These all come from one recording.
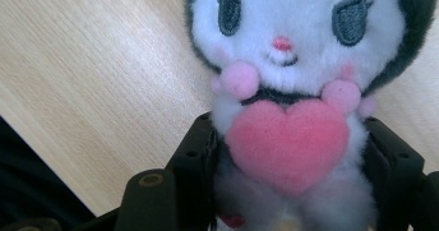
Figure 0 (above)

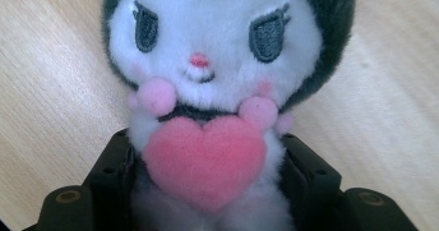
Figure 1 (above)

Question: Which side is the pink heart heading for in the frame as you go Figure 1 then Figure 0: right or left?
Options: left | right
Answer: right

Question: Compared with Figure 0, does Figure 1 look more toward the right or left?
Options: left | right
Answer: right

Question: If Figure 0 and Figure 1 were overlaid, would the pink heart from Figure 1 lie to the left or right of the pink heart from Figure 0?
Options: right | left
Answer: left

